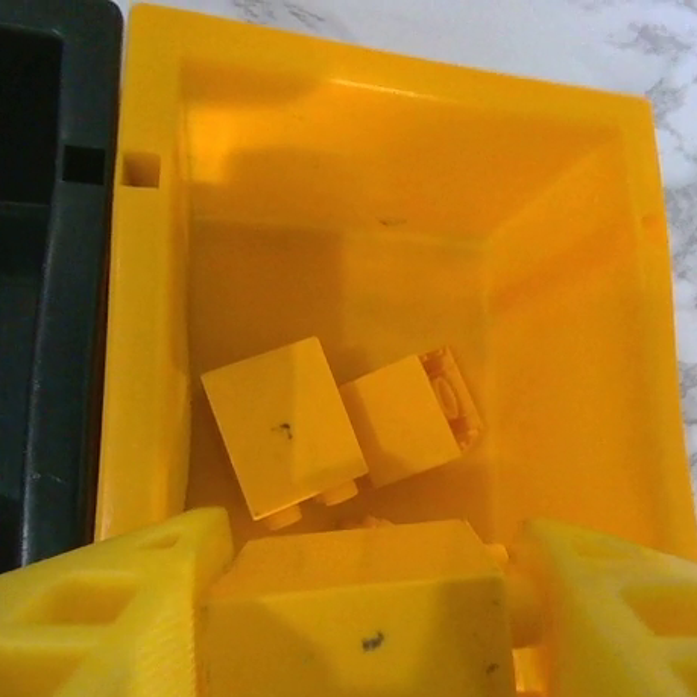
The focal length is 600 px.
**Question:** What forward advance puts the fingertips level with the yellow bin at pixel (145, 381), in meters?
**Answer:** 0.018 m from the fingertips.

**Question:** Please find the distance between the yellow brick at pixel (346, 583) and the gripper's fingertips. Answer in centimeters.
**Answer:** Distance is 2.2 cm.

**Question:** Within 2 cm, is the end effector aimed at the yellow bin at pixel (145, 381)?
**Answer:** No

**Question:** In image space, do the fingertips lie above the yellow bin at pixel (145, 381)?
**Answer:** No.

